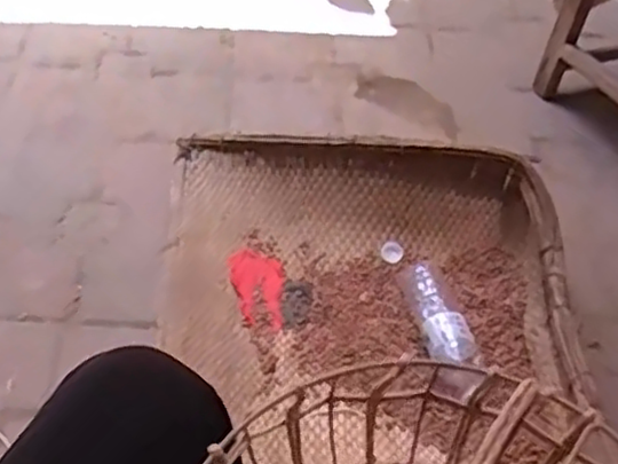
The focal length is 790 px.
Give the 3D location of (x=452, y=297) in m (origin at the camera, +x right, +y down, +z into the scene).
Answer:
(0.214, 0.099, 1.194)

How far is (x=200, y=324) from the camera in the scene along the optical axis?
107.8 cm

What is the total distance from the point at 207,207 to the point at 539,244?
0.497 metres

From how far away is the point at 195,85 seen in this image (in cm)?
151.7

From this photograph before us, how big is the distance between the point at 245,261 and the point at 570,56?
78.4 centimetres

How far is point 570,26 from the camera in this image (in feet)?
4.988

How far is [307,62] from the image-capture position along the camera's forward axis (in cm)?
163.8

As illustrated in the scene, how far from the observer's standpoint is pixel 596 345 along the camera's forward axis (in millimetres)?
1171

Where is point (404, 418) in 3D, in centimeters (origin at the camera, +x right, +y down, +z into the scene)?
(12.4, 24.3, 102.2)

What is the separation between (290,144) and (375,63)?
0.471 metres

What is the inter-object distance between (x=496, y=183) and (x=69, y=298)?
66.5 cm

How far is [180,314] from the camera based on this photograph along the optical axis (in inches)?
43.14

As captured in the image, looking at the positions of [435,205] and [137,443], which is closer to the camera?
[137,443]

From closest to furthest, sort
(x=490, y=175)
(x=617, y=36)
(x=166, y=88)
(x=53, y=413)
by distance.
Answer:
(x=53, y=413) < (x=490, y=175) < (x=166, y=88) < (x=617, y=36)

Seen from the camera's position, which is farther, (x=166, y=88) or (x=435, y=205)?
(x=166, y=88)

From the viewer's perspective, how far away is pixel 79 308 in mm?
1114

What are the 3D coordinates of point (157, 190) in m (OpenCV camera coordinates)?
(-0.244, -0.066, 1.262)

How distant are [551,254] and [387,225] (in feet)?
0.814

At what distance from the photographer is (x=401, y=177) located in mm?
1239

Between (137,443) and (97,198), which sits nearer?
(137,443)

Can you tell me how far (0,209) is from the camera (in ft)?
4.086

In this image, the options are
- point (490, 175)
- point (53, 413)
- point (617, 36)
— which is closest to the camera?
point (53, 413)

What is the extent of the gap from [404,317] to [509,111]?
0.626 metres
